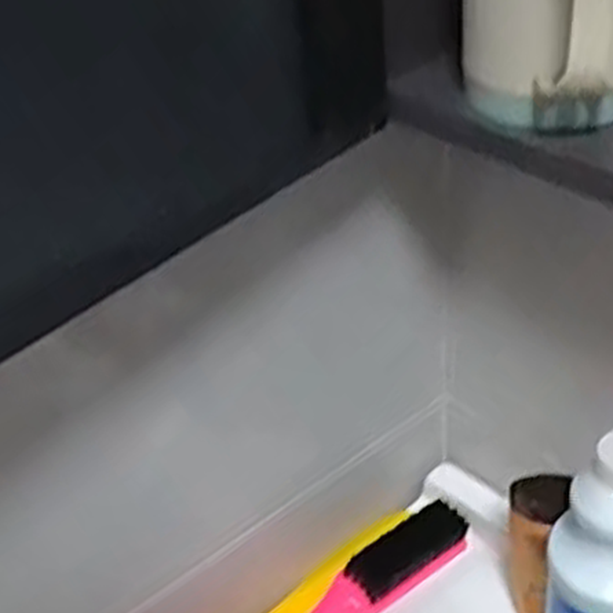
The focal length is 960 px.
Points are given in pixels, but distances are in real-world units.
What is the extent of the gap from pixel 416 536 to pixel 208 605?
0.145 metres

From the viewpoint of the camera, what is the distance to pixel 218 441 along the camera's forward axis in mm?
532

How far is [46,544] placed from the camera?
1.537 feet

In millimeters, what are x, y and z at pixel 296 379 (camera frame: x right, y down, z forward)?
(-6, 43, 556)

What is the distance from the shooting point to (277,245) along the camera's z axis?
1.597ft

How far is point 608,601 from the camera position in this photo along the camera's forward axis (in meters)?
0.457

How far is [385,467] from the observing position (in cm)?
63.1

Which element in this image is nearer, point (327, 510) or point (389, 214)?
point (389, 214)

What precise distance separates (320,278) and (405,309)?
0.076 meters

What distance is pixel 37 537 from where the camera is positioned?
1.517 feet

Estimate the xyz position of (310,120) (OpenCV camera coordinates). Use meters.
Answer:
(0.002, -0.077, 0.422)

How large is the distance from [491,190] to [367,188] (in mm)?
75

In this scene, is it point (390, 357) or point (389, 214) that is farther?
point (390, 357)

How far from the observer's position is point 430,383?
2.026 ft

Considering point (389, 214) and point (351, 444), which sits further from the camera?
point (351, 444)

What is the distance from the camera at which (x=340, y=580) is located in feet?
1.980

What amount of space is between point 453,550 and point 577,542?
16.3cm

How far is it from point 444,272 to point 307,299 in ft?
0.307

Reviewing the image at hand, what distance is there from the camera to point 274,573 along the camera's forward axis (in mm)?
597

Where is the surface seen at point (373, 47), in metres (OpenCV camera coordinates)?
(0.028, -0.105, 0.415)

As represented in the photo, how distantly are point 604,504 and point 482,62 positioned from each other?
20.2 cm
